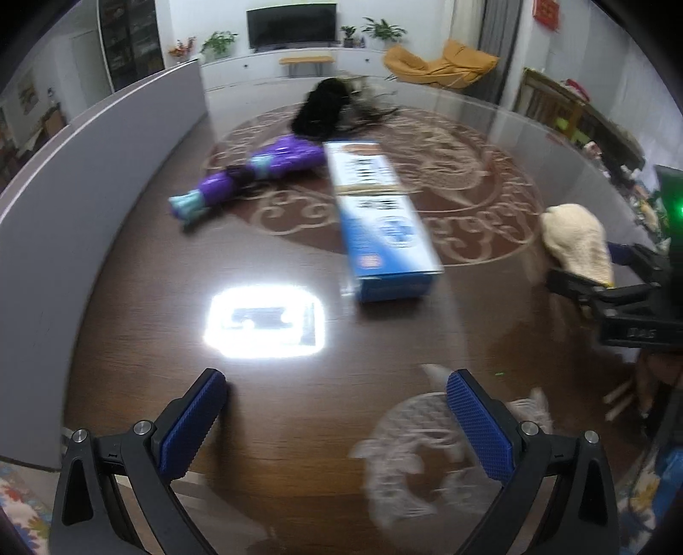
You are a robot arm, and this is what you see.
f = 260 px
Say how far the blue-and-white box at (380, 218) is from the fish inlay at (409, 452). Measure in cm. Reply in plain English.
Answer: The Euclidean distance from the blue-and-white box at (380, 218) to the fish inlay at (409, 452) measures 12.0 cm.
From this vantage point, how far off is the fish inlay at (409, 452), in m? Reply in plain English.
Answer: Along the camera's viewing axis, the fish inlay at (409, 452) is 0.101 m out.
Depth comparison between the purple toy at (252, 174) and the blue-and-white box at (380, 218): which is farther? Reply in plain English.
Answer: Of the purple toy at (252, 174) and the blue-and-white box at (380, 218), the one farther from the camera is the purple toy.
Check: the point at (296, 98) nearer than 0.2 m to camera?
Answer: no
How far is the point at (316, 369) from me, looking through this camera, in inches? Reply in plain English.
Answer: The camera sees the point at (316, 369) at a depth of 4.8 in.
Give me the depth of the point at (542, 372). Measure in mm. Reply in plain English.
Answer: From the lens, the point at (542, 372) is about 117 mm away.
